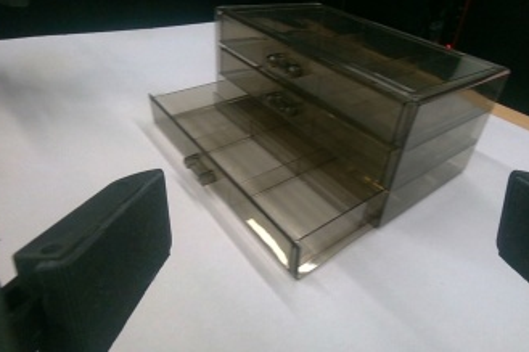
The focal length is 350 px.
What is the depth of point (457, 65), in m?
0.283
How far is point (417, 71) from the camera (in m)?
0.304
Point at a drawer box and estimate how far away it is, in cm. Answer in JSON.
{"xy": [330, 130], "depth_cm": 26.4}
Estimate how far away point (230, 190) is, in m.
0.248
